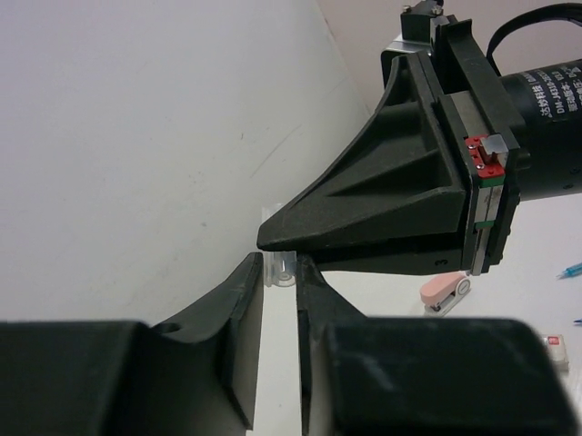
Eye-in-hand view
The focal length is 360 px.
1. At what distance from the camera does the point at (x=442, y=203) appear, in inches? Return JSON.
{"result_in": 5}
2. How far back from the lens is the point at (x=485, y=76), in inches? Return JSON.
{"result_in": 5}
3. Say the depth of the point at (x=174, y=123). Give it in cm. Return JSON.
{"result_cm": 58}
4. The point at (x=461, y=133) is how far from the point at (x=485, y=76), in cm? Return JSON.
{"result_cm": 3}
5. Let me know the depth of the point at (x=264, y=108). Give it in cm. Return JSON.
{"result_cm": 69}
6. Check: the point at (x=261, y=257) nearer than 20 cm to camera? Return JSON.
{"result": true}
